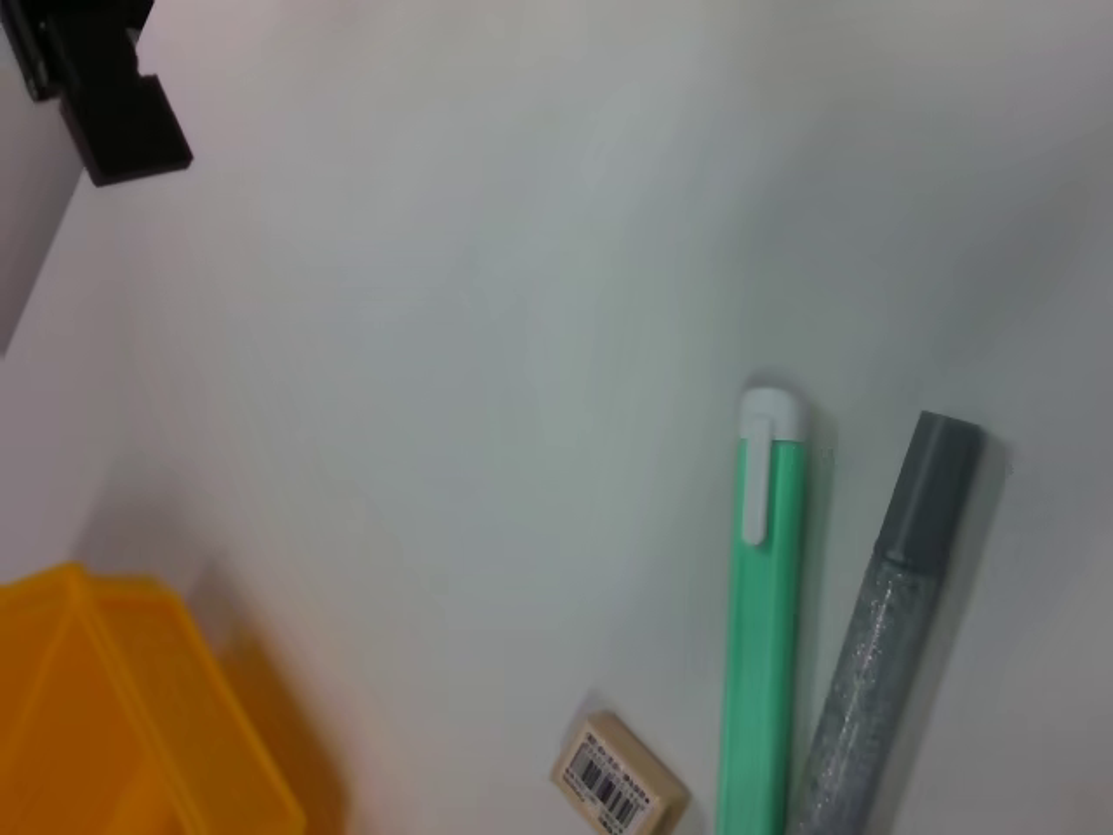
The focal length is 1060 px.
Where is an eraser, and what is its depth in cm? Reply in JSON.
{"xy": [618, 781], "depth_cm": 26.7}
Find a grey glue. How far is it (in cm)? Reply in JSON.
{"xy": [886, 661], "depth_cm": 22.6}
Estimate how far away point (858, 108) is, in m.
0.255
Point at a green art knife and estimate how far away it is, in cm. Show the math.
Pixel: (760, 628)
Endpoints: (727, 609), (796, 613)
Size in pixels = sqrt((796 - 727)^2 + (613 - 609)^2) = 69 px
True size ≈ 1.6 cm
Depth = focal length * true size / size in pixels = 1060 * 1.6 / 69 = 24.6 cm
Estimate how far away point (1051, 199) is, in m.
0.224
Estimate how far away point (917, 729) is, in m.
0.232
